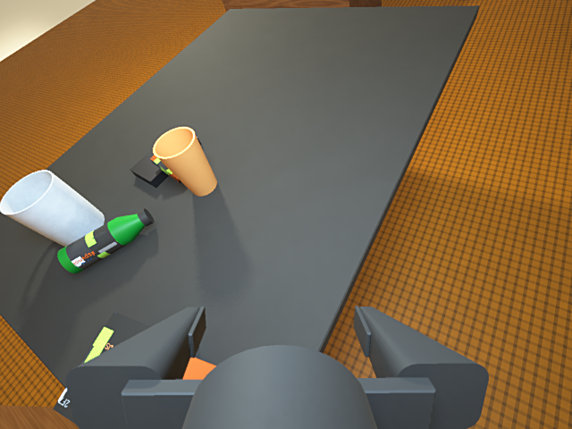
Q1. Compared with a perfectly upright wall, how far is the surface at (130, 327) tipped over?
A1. Around 90 degrees.

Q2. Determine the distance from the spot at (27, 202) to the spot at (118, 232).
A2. Around 8 inches.

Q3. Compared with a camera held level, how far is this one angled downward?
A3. Around 53 degrees.

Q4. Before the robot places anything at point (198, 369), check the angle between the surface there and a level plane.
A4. Around 52 degrees.

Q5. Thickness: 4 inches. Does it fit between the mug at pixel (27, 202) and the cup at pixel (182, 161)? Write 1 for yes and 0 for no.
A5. 1

